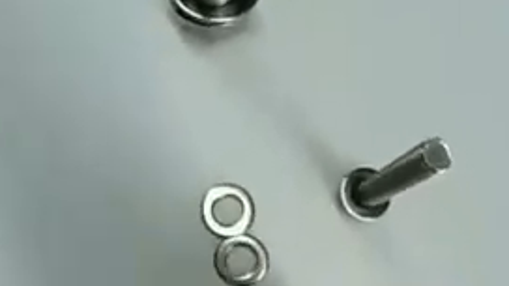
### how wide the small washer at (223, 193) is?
about 19 mm

